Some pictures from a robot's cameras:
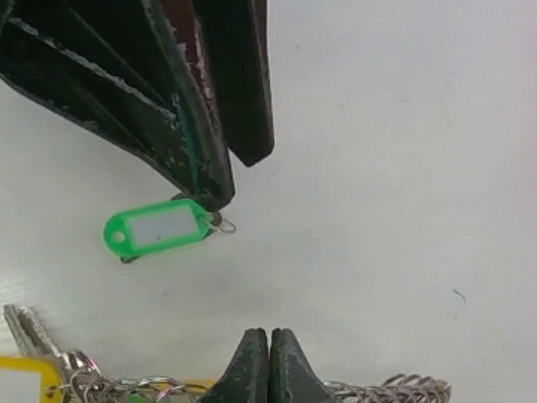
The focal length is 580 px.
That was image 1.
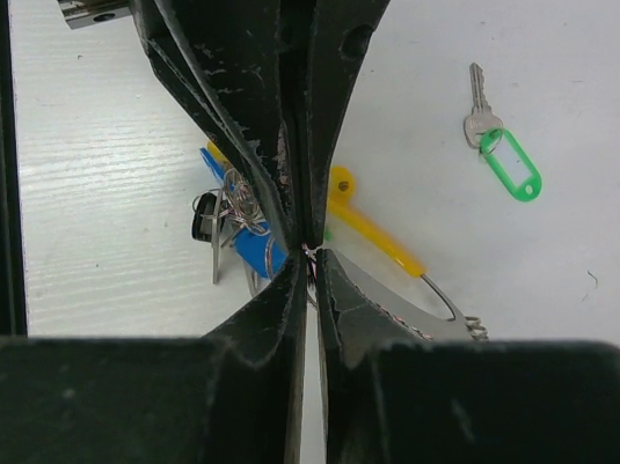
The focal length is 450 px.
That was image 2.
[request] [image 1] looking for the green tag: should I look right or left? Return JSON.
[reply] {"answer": "left"}
